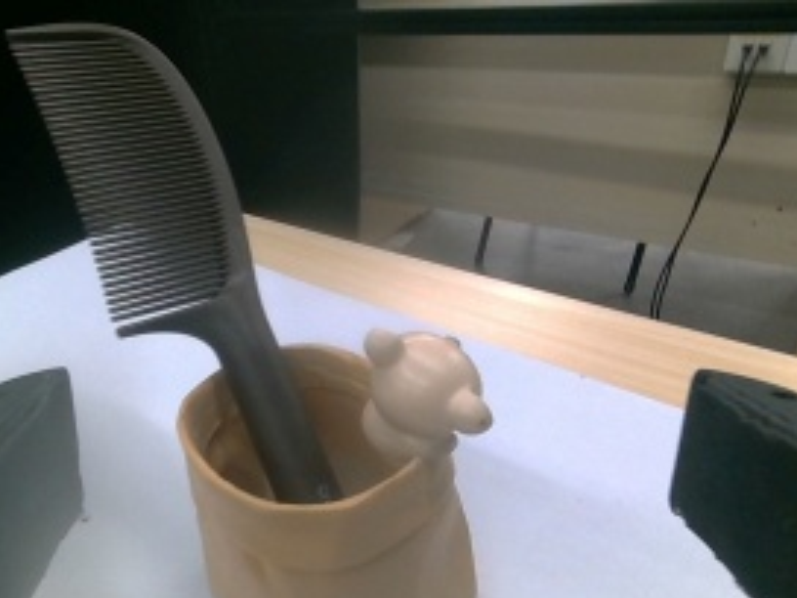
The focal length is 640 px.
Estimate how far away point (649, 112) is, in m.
1.189
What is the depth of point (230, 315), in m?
0.187
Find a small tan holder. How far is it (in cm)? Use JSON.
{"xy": [341, 578], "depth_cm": 15.4}
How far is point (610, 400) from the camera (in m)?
0.283
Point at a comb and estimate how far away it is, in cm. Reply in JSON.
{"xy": [145, 168], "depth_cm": 19.1}
